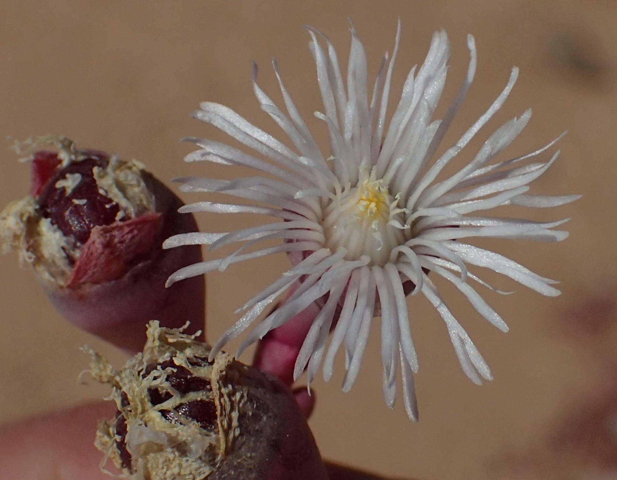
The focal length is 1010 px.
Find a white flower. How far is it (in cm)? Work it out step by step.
Pixel: (371, 210)
Edges: (182, 207), (574, 198)
Size in pixels = √((574 − 182)² + (207 − 198)²) = 392 px
Physical size ≈ 2.0 cm
Depth = focal length × physical size ÷ size in pixels = 1010 × 2.0 ÷ 392 = 5.2 cm
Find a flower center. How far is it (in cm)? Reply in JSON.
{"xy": [364, 222], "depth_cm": 5.1}
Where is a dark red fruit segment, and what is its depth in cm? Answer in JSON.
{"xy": [115, 249], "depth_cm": 5.0}
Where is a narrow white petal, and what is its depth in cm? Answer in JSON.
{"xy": [342, 324], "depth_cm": 4.9}
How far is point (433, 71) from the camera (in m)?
0.05
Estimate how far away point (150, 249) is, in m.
0.05
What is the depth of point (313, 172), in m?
0.05
